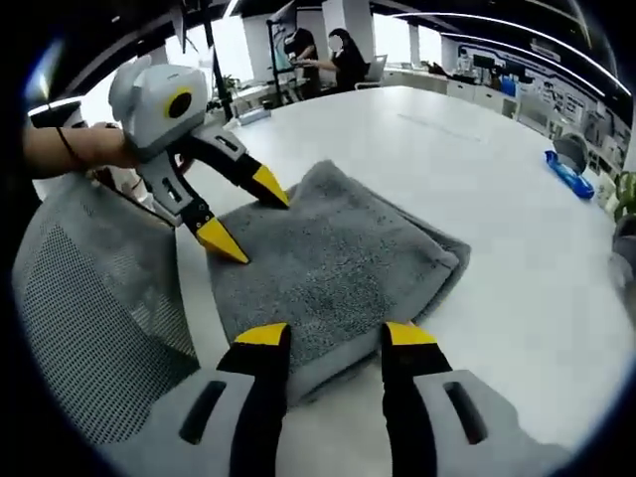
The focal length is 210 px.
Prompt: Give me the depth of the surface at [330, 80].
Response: about 182.7cm

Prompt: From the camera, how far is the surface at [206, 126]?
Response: about 15.8cm

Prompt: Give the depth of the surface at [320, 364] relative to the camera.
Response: about 10.0cm

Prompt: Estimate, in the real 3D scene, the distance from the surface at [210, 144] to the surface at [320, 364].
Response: about 19.6cm

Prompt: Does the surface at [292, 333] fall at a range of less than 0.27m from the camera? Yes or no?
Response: yes

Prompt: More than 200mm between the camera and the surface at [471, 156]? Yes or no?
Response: yes

